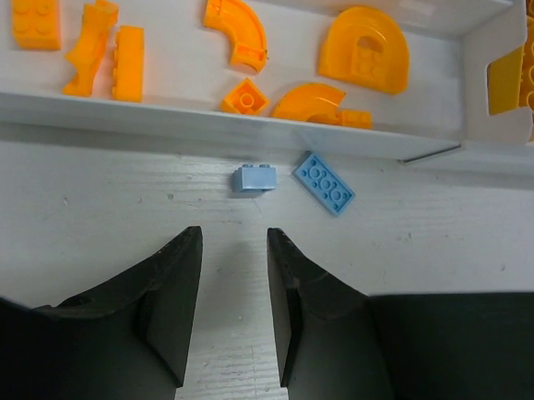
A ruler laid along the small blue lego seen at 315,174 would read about 3.2 centimeters.
